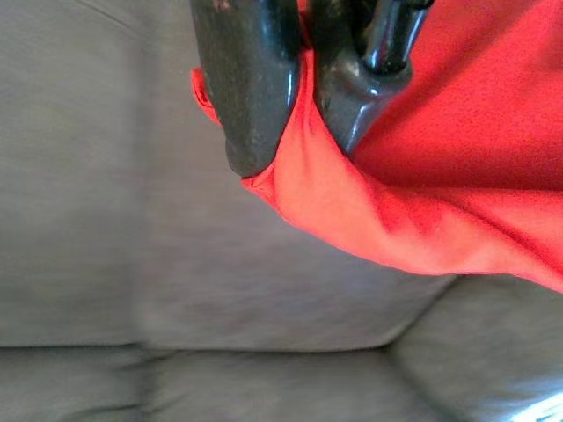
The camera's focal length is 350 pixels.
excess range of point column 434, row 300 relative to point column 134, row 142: 236 mm
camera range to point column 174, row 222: 380 mm
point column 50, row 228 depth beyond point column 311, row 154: 294 mm
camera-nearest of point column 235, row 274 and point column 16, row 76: point column 16, row 76
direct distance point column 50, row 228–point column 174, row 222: 125 mm
